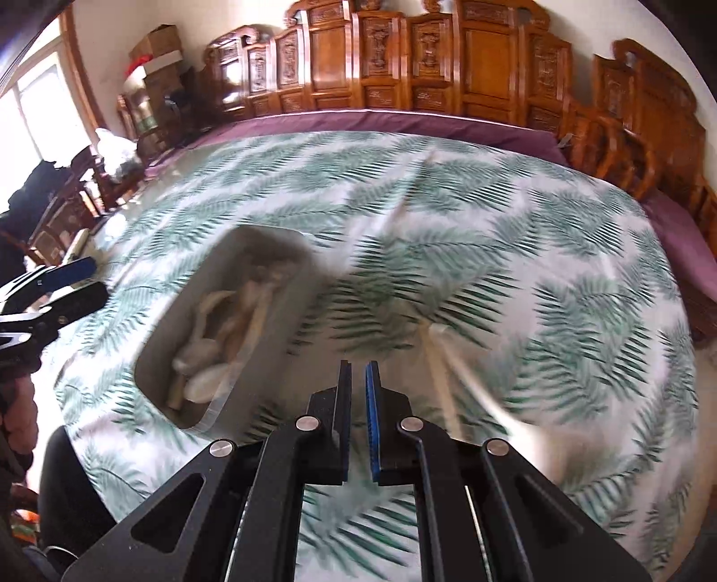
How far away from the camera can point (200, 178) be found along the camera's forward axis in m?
0.543

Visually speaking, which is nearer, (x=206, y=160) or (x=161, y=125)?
(x=206, y=160)

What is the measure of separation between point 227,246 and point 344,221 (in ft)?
0.493

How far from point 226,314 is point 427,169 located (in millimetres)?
370

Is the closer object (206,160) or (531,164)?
(531,164)

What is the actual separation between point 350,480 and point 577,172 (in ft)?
2.127

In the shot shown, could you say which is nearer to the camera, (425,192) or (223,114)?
(425,192)

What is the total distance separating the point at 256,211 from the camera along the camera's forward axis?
39.7 centimetres

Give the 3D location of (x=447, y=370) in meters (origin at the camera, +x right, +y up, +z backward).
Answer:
(0.075, -0.057, -0.218)

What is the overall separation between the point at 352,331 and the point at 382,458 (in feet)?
0.605

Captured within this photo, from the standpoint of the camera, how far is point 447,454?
0.065m

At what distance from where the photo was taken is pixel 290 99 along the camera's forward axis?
112.3cm

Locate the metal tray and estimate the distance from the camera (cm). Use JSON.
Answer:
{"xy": [251, 323], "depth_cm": 26.8}

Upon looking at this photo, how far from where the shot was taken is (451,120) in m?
0.828

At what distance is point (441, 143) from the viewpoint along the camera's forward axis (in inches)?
18.34

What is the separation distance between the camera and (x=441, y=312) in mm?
251

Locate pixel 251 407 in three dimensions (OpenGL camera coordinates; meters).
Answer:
(-0.088, -0.088, -0.208)

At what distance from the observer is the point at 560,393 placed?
7.27 inches
